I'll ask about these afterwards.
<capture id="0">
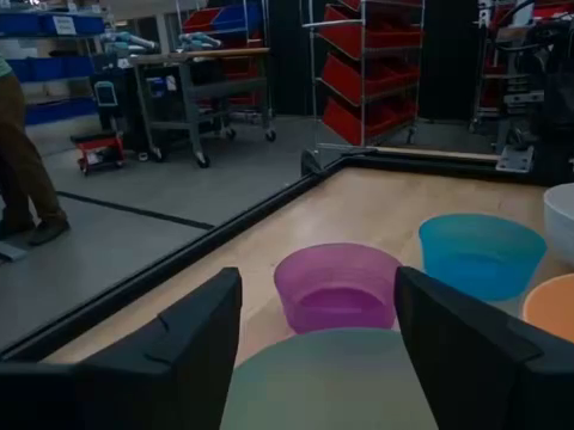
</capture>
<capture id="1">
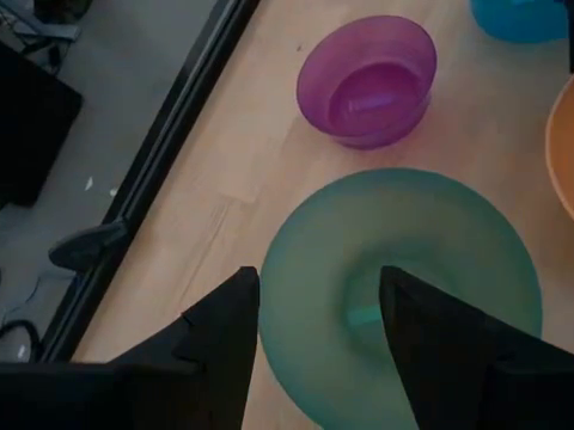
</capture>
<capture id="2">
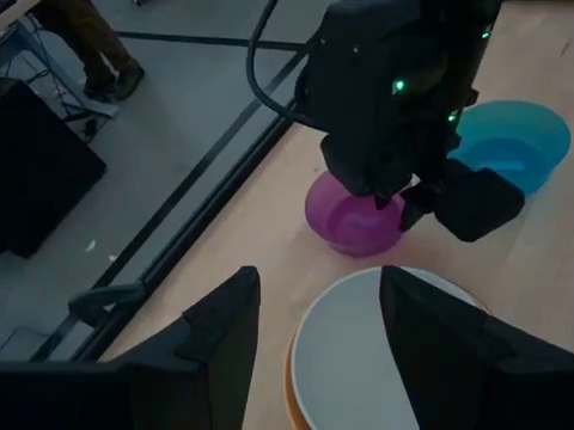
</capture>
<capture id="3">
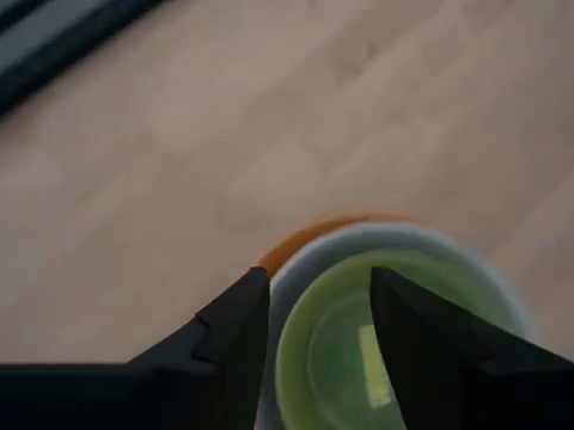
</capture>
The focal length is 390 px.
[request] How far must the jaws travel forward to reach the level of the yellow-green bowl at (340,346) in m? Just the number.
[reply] 0.089
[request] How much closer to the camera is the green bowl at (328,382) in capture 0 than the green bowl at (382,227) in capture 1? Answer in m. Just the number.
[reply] 0.049
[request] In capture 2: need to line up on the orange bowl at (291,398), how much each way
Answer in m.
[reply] left: 0.009 and down: 0.177
